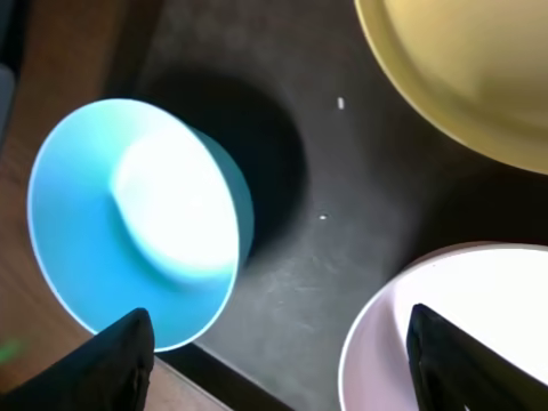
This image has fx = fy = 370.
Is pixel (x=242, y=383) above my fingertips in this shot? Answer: no
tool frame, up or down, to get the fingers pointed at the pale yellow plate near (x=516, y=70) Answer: up
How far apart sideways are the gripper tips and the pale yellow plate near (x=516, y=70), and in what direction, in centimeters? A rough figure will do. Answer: right: 10 centimeters
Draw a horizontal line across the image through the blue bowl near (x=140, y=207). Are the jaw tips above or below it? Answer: below
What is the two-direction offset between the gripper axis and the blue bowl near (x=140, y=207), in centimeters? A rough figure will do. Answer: left: 8 centimeters; down: 2 centimeters
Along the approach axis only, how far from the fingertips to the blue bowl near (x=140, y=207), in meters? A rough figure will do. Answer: 0.13 meters
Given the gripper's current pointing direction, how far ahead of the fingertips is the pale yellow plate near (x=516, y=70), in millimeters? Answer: 89 millimeters
